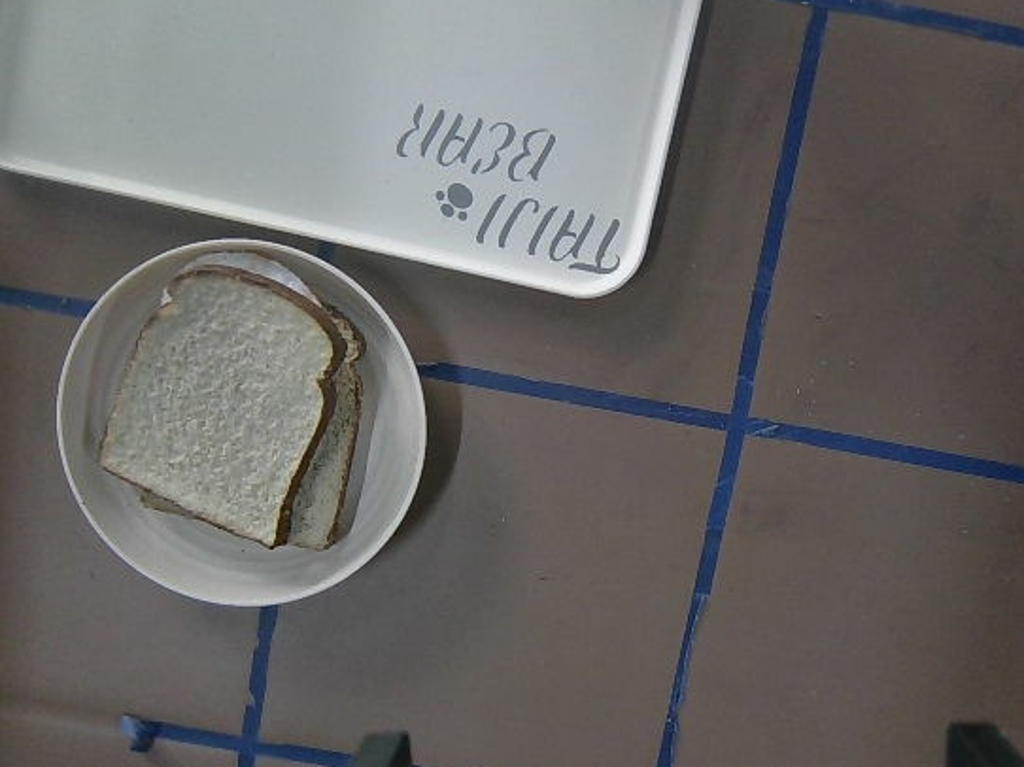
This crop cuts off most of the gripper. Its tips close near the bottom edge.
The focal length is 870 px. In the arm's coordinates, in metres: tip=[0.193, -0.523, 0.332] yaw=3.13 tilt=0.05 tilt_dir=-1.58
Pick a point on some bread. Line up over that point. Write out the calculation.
Bread: pixel (223, 403)
Going straight down, the gripper lands at: (632, 507)
Gap right in the image ≈ -0.212 m
Gap up in the image ≈ 0.064 m
Image right, in the arm's axes = (cos(yaw), sin(yaw)) = (cos(3.13), sin(3.13)) = (-1.000, 0.012)
Image up, in the arm's axes = (-sin(yaw), cos(yaw)) = (-0.012, -1.000)
Move = gap right × image right + gap up × image up = -0.212 × (-1.000, 0.012) + 0.064 × (-0.012, -1.000) = (0.211, -0.067) m
Target = tip + move = (0.193, -0.523) + (0.211, -0.067) = (0.404, -0.590) m
Distance to move = √(0.211² + (-0.067)²) = 0.221 m
Already lined up (within 0.02 m)? 0.221 ≥ 0.02, so no
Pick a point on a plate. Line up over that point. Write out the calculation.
Plate: pixel (199, 562)
Going straight down, the gripper lands at: (632, 507)
Gap right in the image ≈ -0.246 m
Gap up in the image ≈ -0.026 m
Image right, in the arm's axes = (cos(yaw), sin(yaw)) = (cos(3.13), sin(3.13)) = (-1.000, 0.012)
Image up, in the arm's axes = (-sin(yaw), cos(yaw)) = (-0.012, -1.000)
Move = gap right × image right + gap up × image up = -0.246 × (-1.000, 0.012) + (-0.026) × (-0.012, -1.000) = (0.246, 0.023) m
Target = tip + move = (0.193, -0.523) + (0.246, 0.023) = (0.439, -0.500) m
Distance to move = √(0.246² + 0.023²) = 0.247 m
Already lined up (within 0.02 m)? 0.247 ≥ 0.02, so no
